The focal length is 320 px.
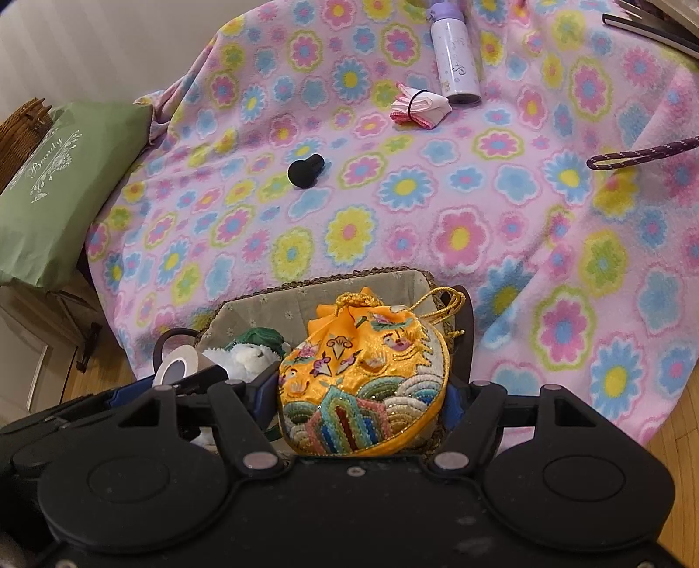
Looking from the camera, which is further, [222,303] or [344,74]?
[344,74]

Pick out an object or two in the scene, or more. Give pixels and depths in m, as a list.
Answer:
- pouch (362,380): 0.103 m

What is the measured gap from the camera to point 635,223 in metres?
0.19

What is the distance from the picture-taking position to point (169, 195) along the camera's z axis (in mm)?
524

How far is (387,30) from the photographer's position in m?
0.42

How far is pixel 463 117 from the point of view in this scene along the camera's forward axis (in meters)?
0.42

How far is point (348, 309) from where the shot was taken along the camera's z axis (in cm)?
13.8

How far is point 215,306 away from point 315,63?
43.7 cm

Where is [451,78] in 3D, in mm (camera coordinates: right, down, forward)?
(143, -321, 412)

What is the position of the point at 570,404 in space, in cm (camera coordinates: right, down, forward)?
(5.9, 3.3, 7.3)

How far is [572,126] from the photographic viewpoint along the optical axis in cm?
27.2

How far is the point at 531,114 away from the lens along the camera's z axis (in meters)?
0.35

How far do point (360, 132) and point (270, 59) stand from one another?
236 mm

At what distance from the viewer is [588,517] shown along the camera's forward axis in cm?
3.4

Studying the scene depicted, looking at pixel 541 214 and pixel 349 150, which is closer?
pixel 541 214

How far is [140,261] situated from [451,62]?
0.59 metres

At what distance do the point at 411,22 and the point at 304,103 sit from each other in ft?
0.80

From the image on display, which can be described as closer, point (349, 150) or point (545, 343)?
point (545, 343)
